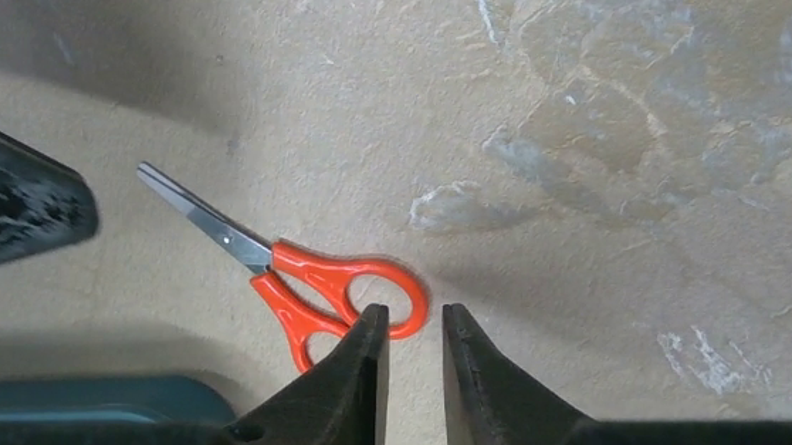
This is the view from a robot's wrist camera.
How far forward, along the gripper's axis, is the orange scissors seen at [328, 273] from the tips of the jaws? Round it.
About 1 in.

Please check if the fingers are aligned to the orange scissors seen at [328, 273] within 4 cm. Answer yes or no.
Yes.

